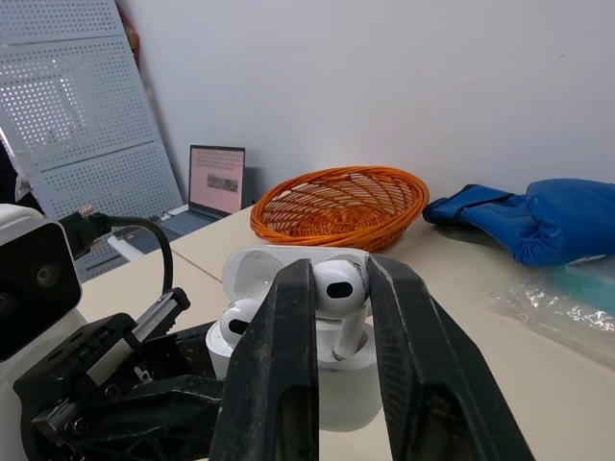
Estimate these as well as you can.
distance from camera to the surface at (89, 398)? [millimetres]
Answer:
124
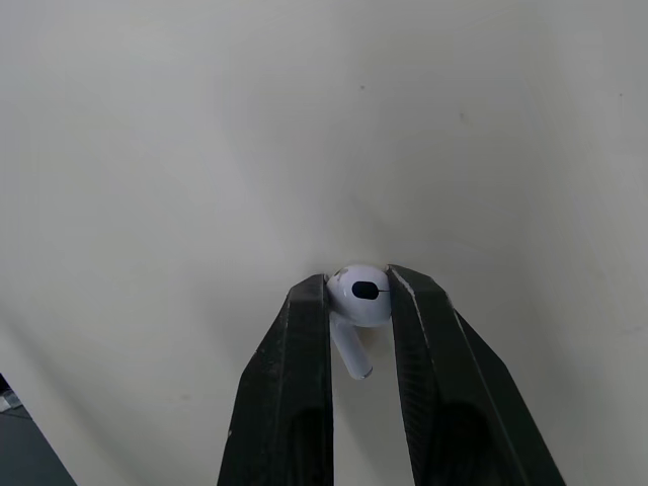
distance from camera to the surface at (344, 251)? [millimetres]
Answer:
101
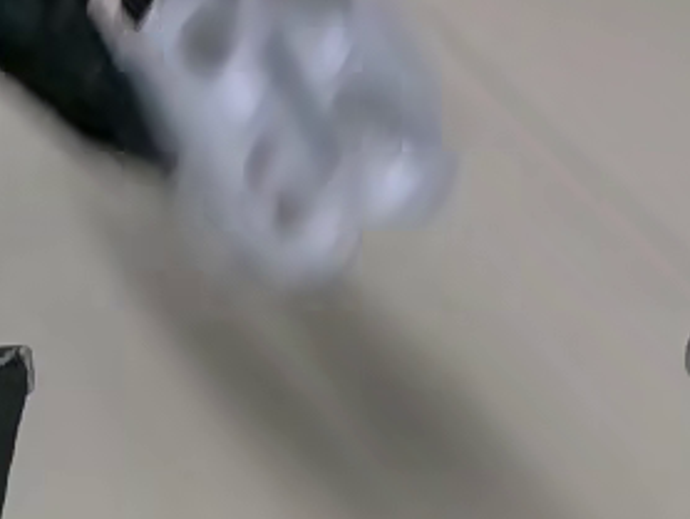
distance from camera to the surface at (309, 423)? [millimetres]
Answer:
291
